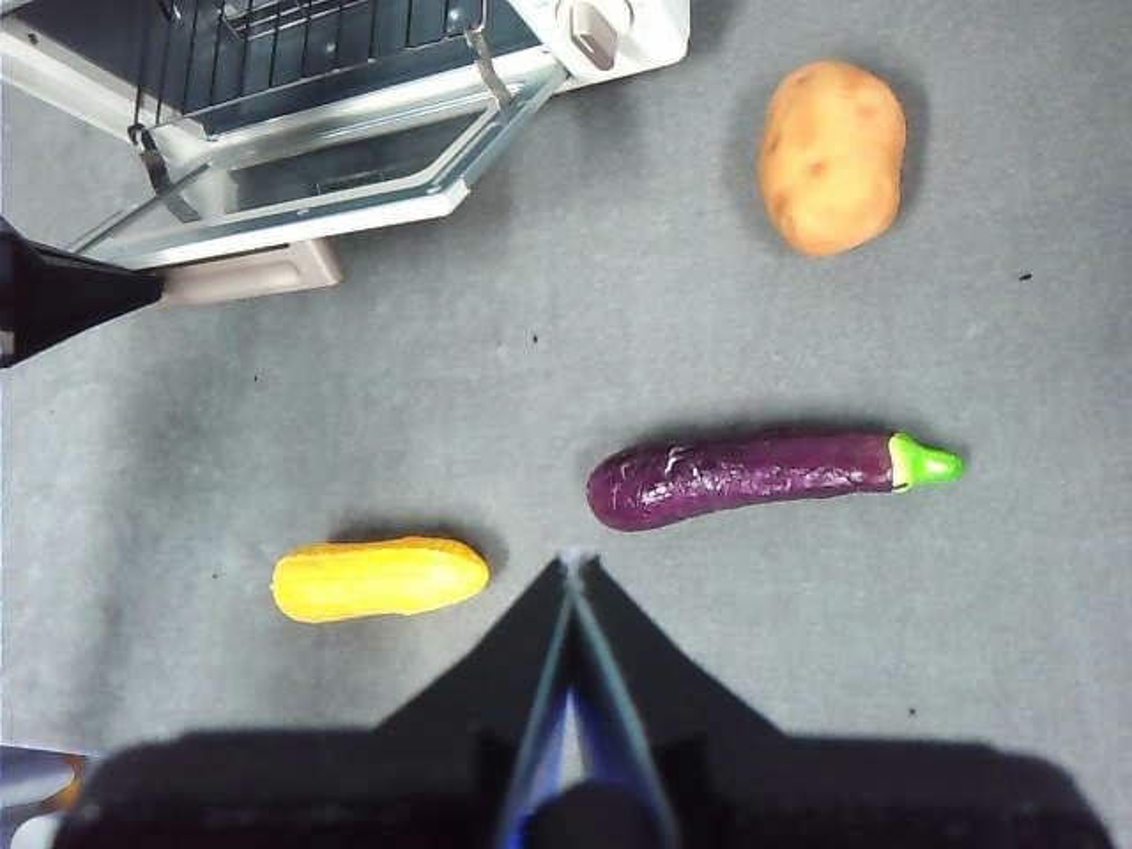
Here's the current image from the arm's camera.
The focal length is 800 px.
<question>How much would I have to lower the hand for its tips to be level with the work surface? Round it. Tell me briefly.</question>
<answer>The tool tip's height over the work surface is 0.27 m.</answer>
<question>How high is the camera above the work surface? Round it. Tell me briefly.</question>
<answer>The camera is 0.40 m above the work surface.</answer>
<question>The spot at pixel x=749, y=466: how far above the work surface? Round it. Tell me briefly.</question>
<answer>The spot at pixel x=749, y=466 is 0.04 m above the work surface.</answer>
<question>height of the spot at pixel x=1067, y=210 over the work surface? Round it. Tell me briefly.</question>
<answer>Measured up from the work surface, the spot at pixel x=1067, y=210 is at 0.00 m.</answer>
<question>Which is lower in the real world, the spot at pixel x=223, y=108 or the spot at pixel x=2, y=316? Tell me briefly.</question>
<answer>The one that's lower is the spot at pixel x=223, y=108.</answer>
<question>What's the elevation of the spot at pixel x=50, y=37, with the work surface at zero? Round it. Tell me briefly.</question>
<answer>The spot at pixel x=50, y=37 is 0.16 m above the work surface.</answer>
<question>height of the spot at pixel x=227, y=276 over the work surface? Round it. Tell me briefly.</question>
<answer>Relative to the work surface, the height of the spot at pixel x=227, y=276 is 0.14 m.</answer>
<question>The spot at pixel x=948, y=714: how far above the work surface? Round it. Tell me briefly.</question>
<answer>Measured up from the work surface, the spot at pixel x=948, y=714 is at 0.00 m.</answer>
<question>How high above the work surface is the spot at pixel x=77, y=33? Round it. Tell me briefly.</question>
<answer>Measured up from the work surface, the spot at pixel x=77, y=33 is at 0.15 m.</answer>
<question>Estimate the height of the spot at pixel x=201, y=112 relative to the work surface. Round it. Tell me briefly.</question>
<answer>The spot at pixel x=201, y=112 is 0.08 m above the work surface.</answer>
